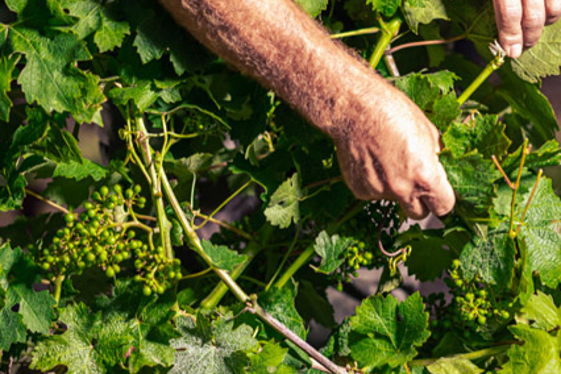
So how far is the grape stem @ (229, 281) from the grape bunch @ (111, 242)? Approx. 0.098 m
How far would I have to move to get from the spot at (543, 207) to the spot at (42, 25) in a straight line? Approx. 0.401 m
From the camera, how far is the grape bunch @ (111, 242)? Approx. 0.994 m
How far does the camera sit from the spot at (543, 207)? Approx. 1.014 m
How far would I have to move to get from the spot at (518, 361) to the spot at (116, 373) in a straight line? Approx. 0.305 m
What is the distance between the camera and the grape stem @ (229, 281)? Approx. 1.020 m
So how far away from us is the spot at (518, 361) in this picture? Approx. 0.999 m
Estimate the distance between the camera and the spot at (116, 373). Approx. 1.037 m
